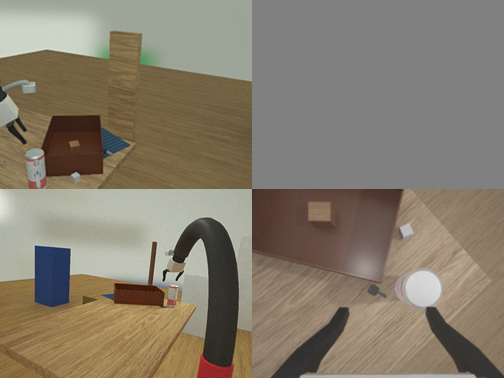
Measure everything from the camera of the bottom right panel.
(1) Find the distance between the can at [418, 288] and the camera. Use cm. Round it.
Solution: 17
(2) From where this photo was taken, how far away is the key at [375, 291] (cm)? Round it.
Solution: 30
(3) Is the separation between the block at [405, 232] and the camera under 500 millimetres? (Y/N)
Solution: Y
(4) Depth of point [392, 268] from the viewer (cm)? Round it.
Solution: 31
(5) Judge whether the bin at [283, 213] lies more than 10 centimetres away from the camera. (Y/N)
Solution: Y
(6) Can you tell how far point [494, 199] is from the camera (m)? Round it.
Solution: 1.04
